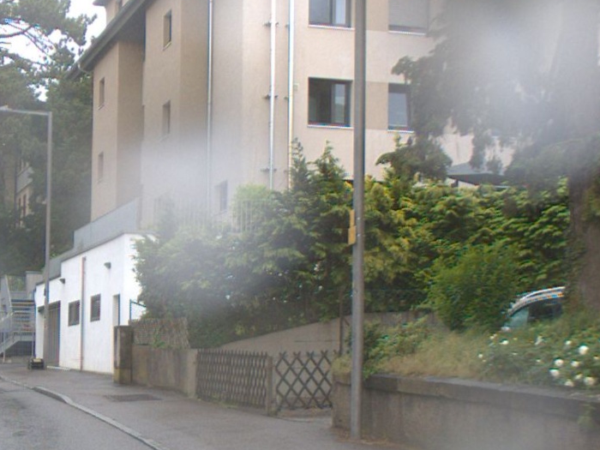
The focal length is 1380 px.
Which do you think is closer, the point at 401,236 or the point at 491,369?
the point at 491,369

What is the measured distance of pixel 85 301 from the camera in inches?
1662

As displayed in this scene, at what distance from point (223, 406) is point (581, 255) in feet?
31.6

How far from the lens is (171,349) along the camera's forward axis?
95.0 feet

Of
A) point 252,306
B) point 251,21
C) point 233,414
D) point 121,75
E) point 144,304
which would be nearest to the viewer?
point 233,414

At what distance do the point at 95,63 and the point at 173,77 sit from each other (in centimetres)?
1264

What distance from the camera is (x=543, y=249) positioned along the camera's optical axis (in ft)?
90.5

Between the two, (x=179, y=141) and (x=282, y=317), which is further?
(x=179, y=141)

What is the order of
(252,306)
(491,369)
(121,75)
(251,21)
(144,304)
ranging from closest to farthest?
(491,369) → (252,306) → (144,304) → (251,21) → (121,75)

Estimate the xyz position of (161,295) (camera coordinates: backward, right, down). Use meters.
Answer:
(-30.32, -3.03, 1.46)

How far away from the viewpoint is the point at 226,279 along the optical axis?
27257mm

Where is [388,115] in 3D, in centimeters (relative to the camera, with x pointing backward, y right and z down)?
(-4205, 257, -308)

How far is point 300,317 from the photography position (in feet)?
92.0

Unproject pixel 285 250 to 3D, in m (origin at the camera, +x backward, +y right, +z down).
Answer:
(-26.35, -0.29, 0.46)

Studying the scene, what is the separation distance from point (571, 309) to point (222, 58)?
27197 mm

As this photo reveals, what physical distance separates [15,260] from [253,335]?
3831cm

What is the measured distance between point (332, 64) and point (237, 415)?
20658 mm

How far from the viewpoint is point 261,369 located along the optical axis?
2739cm

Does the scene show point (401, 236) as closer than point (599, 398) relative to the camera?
No

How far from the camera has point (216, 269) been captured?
27.8 meters

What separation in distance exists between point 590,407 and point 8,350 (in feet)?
155

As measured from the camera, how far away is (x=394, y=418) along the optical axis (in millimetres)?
16866

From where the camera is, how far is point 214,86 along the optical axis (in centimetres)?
4345
